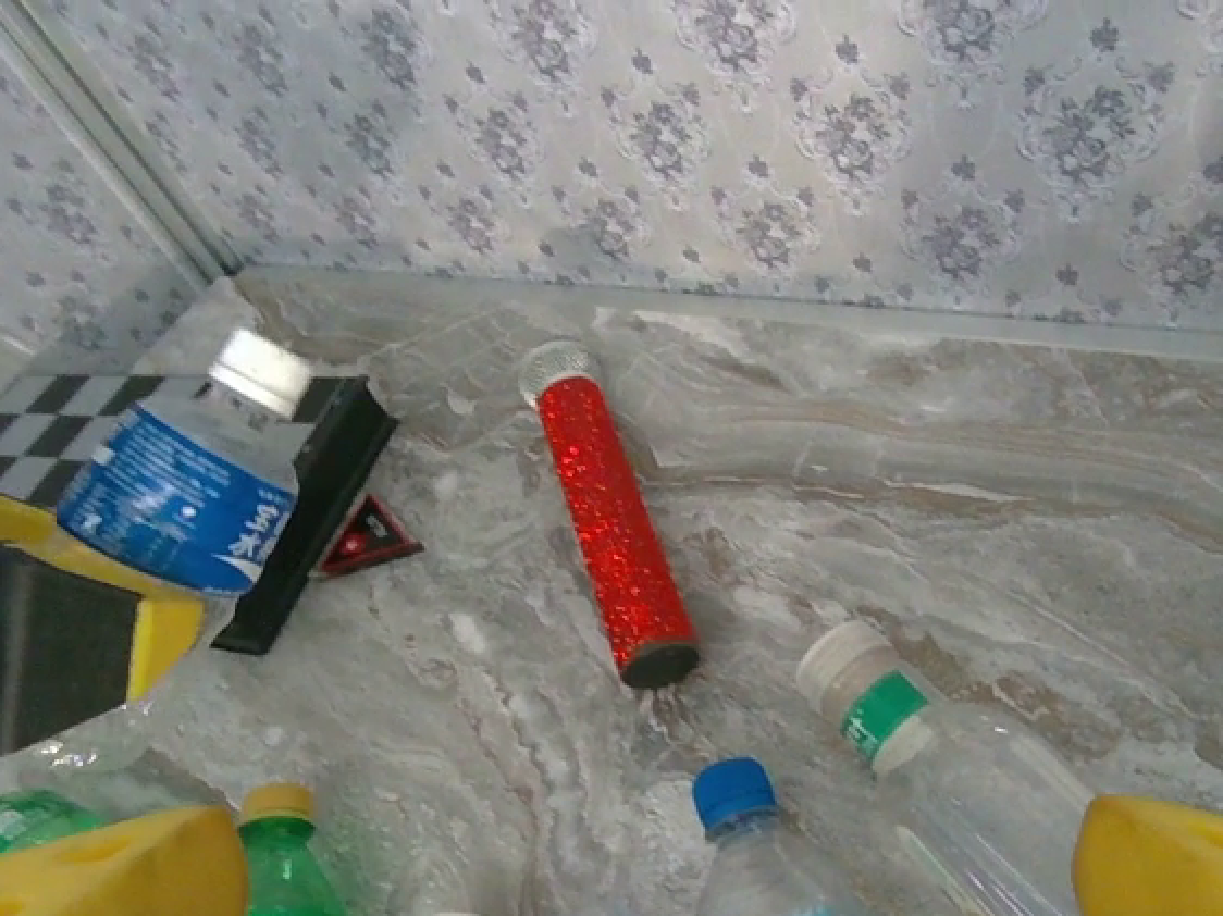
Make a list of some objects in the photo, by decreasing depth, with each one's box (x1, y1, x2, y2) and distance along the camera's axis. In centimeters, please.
- red black triangular object: [318, 494, 422, 577]; 49.9 cm
- red glitter microphone: [520, 342, 699, 690]; 37.8 cm
- clear plastic bottle: [39, 331, 311, 768]; 28.4 cm

